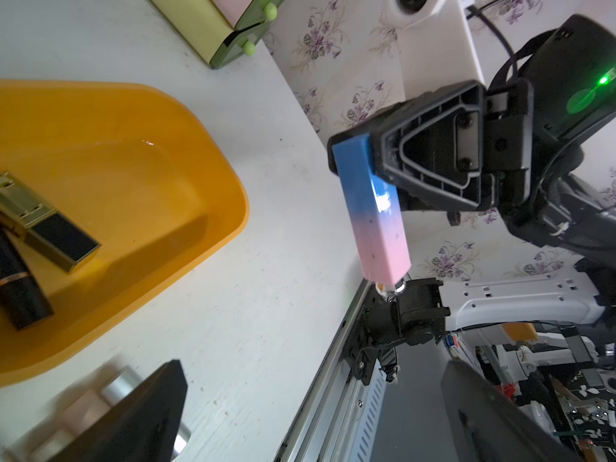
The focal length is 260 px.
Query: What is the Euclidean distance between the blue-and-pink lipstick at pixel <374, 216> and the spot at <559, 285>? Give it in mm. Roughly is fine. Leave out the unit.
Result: 410
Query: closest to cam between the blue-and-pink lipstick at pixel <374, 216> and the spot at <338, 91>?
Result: blue-and-pink lipstick at pixel <374, 216>
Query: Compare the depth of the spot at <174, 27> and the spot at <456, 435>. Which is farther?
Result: spot at <174, 27>
